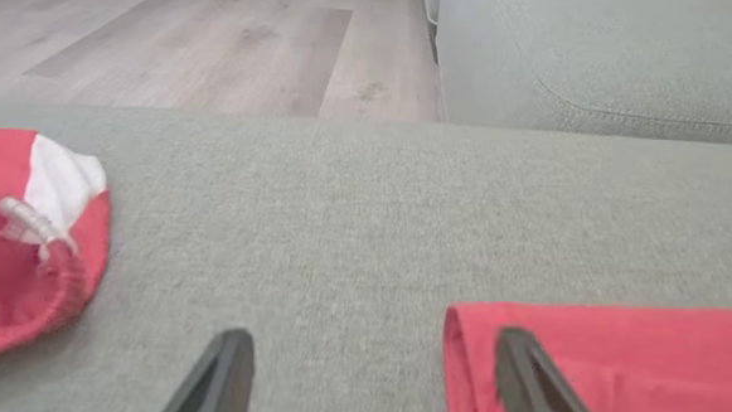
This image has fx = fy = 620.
<question>i need the depth for pixel (403, 198)</question>
<answer>approx. 11.1in</answer>
<question>I'd like the distance from the camera to pixel (417, 348).</question>
<answer>approx. 7.6in</answer>
<question>Would pixel (455, 338) be more than 4in from the camera in this shot? Answer yes or no.</question>
<answer>yes</answer>
<question>Say the depth of pixel (334, 194).</question>
<answer>approx. 11.1in</answer>
<question>How far away from the viewer does pixel (600, 189) sit?</question>
<answer>approx. 11.6in</answer>
<question>From the camera, how far is pixel (169, 345)?</question>
<answer>approx. 7.5in</answer>
